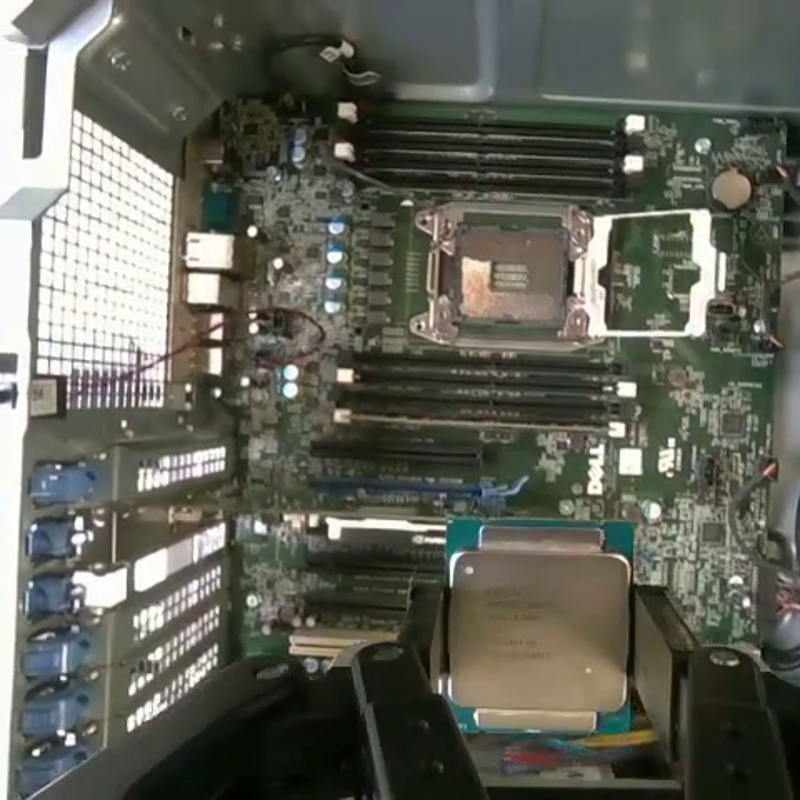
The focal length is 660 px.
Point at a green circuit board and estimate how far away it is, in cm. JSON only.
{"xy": [650, 449], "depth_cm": 35.2}
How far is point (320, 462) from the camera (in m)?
0.35
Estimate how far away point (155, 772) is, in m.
0.08
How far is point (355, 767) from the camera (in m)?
0.11
